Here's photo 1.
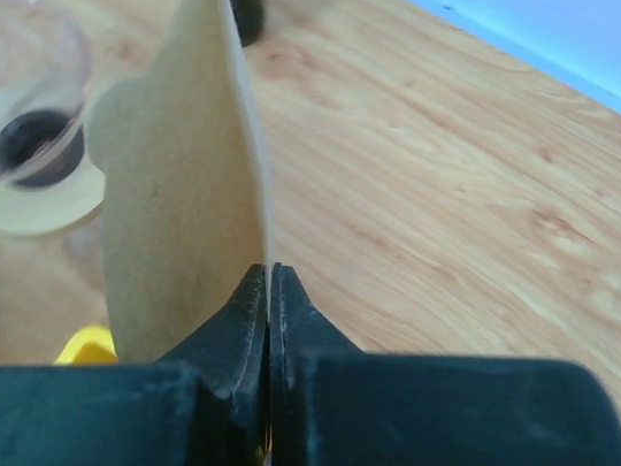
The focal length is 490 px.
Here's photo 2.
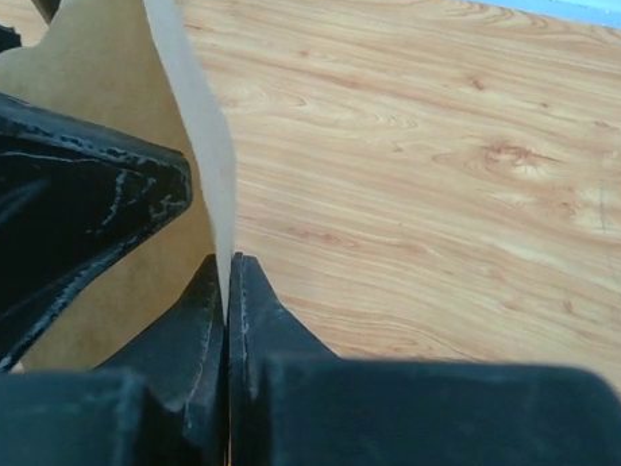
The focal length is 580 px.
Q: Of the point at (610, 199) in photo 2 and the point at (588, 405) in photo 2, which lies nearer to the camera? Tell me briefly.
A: Going with the point at (588, 405) in photo 2.
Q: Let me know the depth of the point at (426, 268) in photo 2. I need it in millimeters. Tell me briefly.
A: 449 mm or so.
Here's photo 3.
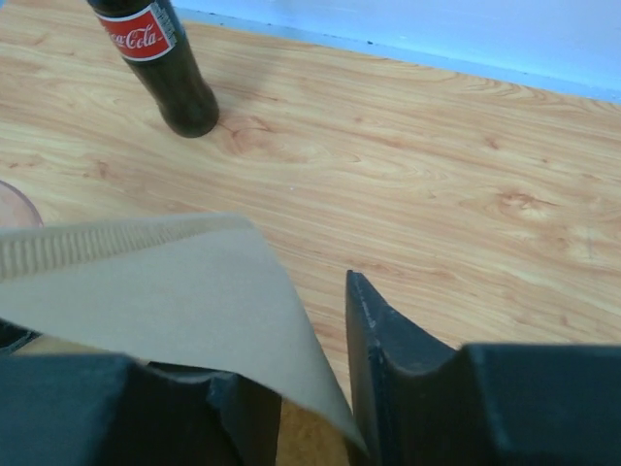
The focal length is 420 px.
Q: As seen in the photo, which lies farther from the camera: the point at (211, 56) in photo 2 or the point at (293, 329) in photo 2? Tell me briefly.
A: The point at (211, 56) in photo 2 is farther.
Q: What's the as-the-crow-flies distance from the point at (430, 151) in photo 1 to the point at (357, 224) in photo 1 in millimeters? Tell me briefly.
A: I'd say 107 mm.
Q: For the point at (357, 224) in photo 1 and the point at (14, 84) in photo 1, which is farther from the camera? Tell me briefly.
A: The farther one is the point at (357, 224) in photo 1.
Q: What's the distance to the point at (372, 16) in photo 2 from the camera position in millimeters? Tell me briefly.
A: The point at (372, 16) in photo 2 sits about 533 mm away.
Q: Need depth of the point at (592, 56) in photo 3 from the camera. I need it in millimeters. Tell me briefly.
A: Approximately 449 mm.
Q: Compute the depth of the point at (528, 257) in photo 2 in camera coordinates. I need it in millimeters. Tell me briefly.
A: 454 mm or so.
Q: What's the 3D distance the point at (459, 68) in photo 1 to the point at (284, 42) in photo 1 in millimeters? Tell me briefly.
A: Around 185 mm.
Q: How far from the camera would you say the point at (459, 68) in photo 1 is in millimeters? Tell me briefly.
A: That's 521 mm.
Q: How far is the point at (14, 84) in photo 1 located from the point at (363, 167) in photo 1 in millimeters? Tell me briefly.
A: Just about 299 mm.
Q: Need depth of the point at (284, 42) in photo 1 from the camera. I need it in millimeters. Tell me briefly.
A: 520 mm from the camera.
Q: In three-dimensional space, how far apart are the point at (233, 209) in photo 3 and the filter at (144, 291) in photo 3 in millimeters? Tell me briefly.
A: It comes to 362 mm.
